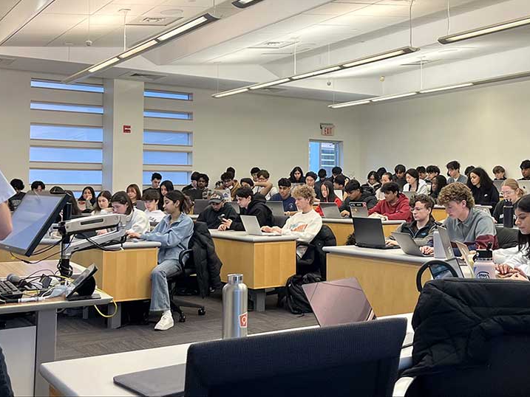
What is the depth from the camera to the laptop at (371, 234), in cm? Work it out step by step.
Edges: (352, 234), (385, 234)
Real size across the view: about 26.8 cm
Size in pixels = 385 - 352 = 33 px
Focal length: about 690 px
Distance from the camera = focal length * real size / size in pixels = 690 * 26.8 / 33 = 560.4 cm
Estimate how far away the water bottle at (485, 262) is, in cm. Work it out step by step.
Edges: (484, 248), (484, 278)
Real size across the view: about 12.7 cm
Size in pixels = 278 - 248 = 30 px
Distance from the camera = focal length * real size / size in pixels = 690 * 12.7 / 30 = 292.1 cm
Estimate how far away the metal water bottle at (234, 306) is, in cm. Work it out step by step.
Edges: (235, 273), (234, 338)
Real size across the view: about 18.9 cm
Size in pixels = sqrt((235 - 234)^2 + (338 - 273)^2) = 65 px
Distance from the camera = focal length * real size / size in pixels = 690 * 18.9 / 65 = 200.6 cm
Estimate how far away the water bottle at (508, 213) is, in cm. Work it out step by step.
Edges: (508, 202), (508, 227)
Real size across the view: about 25.9 cm
Size in pixels = 227 - 202 = 25 px
Distance from the camera = focal length * real size / size in pixels = 690 * 25.9 / 25 = 714.8 cm
